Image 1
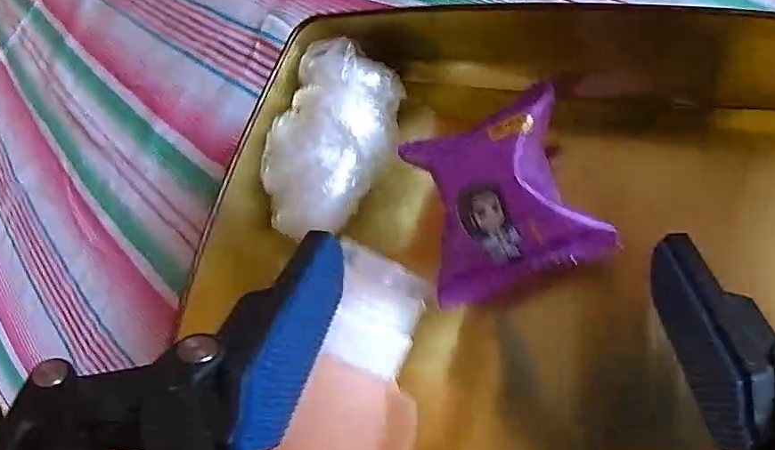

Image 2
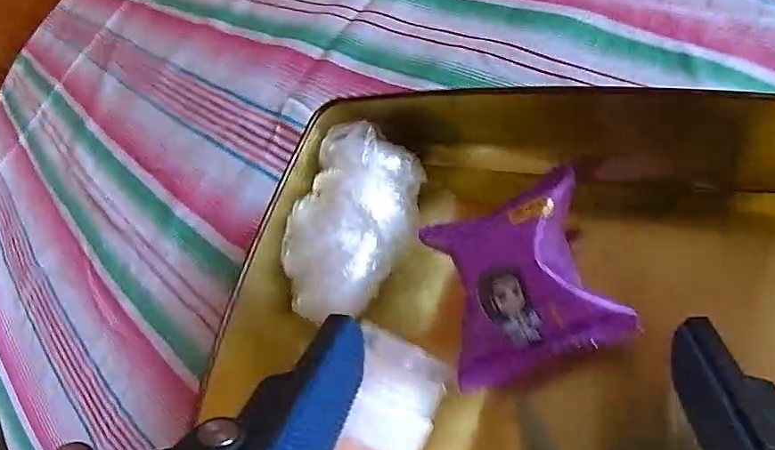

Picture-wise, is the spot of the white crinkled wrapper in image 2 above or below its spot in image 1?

below

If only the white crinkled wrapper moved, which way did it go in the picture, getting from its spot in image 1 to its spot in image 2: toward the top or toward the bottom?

toward the bottom

